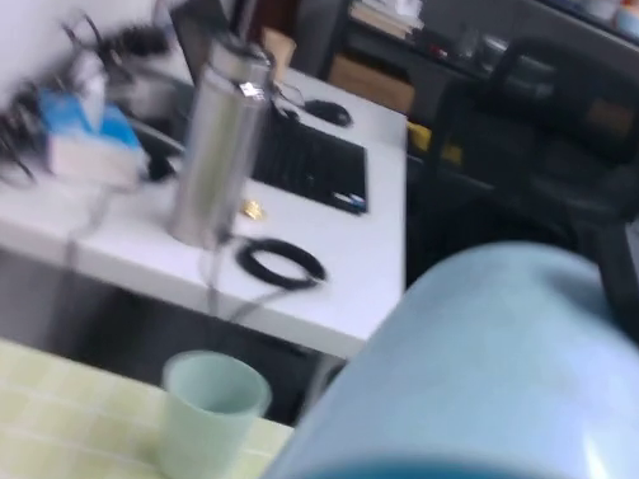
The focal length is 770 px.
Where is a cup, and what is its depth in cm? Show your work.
Location: (216, 394)
Endpoints: (164, 417), (251, 423)
Span in the image = sqrt((251 - 164)^2 + (423 - 417)^2) = 87 px
True span: about 7.2 cm
Distance from the camera = focal length * true span / span in the image = 770 * 7.2 / 87 = 63.7 cm
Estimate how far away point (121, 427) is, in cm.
71.4
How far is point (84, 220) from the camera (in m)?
1.062
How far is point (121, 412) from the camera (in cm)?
73.3
